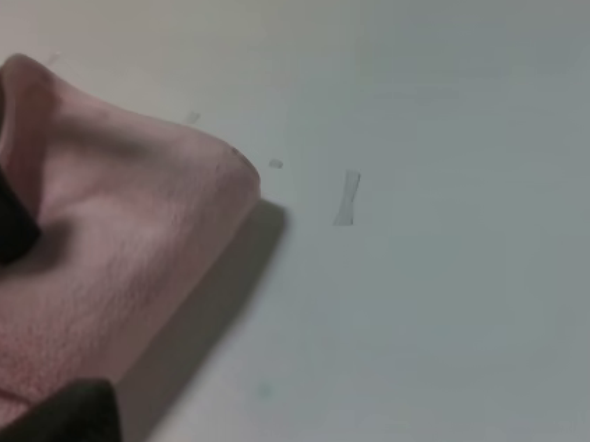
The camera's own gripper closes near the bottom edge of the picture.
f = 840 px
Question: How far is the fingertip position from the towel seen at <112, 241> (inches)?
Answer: 12.4 inches

